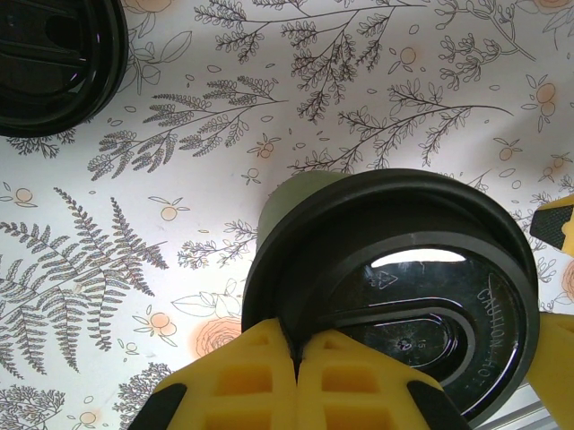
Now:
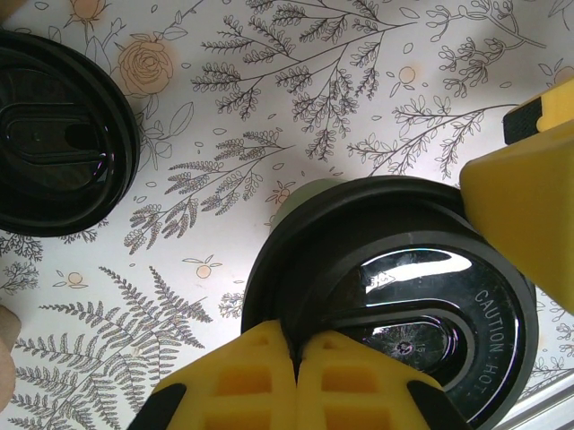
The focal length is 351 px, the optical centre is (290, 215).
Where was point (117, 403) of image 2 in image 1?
[46, 342]
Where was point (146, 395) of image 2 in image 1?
[80, 338]
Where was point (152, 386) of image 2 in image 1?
[89, 329]
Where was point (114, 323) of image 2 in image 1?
[59, 253]
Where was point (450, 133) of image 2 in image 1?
[437, 122]
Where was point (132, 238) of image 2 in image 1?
[97, 163]
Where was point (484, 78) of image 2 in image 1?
[477, 76]
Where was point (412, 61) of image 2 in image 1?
[415, 43]
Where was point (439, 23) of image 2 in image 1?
[447, 13]
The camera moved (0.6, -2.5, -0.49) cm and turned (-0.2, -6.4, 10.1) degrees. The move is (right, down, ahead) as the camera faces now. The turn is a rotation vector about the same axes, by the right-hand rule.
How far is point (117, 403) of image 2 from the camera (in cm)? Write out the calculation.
Same point in image 1: (46, 342)
Lens distortion: small
With the camera's turn undone = (46, 342) rotated by (0.2, 6.4, -10.1) degrees = (124, 368)
Disparity in y = 368 − 403 = -35 px
Pixels from centre = 368 − 215 = 153 px
Depth = (focal length × move down − pixels from centre × move ahead) ÷ disparity = (351 × (-2.5) − 153 × (-0.49)) ÷ (-35) = (-877.5 − (-74.97)) ÷ (-35) = -802.53 ÷ (-35) = 22.9 cm
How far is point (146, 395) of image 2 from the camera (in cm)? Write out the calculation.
Same point in image 1: (80, 338)
Lens distortion: small
With the camera's turn undone = (80, 338) rotated by (0.2, 6.4, -10.1) degrees = (153, 360)
Disparity in y = 360 − 395 = -35 px
Pixels from centre = 360 − 215 = 145 px
Depth = (focal length × move down − pixels from centre × move ahead) ÷ disparity = (351 × (-2.5) − 145 × (-0.49)) ÷ (-35) = (-877.5 − (-71.05)) ÷ (-35) = -806.45 ÷ (-35) = 23.0 cm
